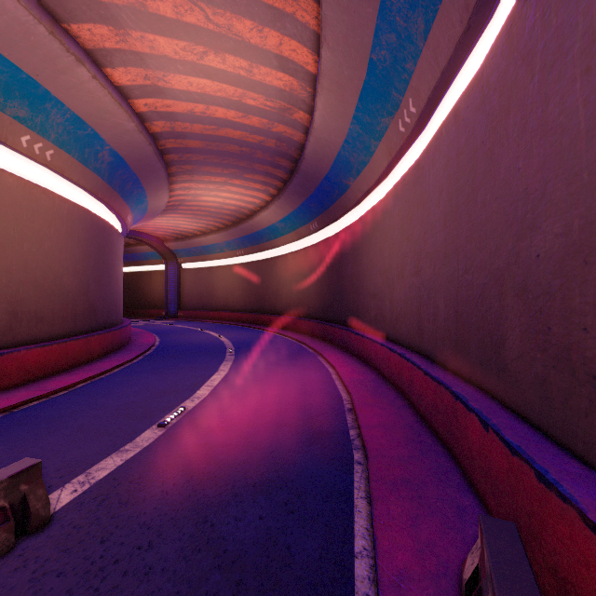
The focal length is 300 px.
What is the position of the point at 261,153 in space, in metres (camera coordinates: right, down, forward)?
(-2.23, -8.78, 18.08)

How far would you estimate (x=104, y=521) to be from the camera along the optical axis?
169 inches

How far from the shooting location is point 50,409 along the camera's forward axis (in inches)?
339

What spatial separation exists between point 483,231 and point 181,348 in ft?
58.1

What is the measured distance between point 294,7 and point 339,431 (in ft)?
39.4

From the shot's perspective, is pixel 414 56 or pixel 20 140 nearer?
pixel 414 56

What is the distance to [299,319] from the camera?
2627cm

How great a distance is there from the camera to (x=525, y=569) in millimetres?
2410

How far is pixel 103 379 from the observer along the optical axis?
11.8 m

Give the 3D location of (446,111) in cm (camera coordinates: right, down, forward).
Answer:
(406, -510, 814)

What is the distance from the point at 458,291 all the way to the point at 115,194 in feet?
60.6

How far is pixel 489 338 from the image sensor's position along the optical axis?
5527 mm

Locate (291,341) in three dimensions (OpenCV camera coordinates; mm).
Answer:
(-519, 3220, 22156)

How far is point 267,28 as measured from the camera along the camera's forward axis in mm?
9672

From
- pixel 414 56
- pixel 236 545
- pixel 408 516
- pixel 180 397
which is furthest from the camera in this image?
pixel 180 397

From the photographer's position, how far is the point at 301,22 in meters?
9.27

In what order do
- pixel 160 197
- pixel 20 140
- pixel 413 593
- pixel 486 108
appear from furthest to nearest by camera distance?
1. pixel 160 197
2. pixel 20 140
3. pixel 486 108
4. pixel 413 593

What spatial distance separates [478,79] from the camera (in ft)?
19.2

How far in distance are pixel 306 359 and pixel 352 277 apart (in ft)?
19.1

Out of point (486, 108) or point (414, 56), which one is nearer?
point (486, 108)

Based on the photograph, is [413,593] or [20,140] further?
[20,140]

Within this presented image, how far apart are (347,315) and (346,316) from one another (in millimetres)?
173

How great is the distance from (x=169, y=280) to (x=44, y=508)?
4553 centimetres
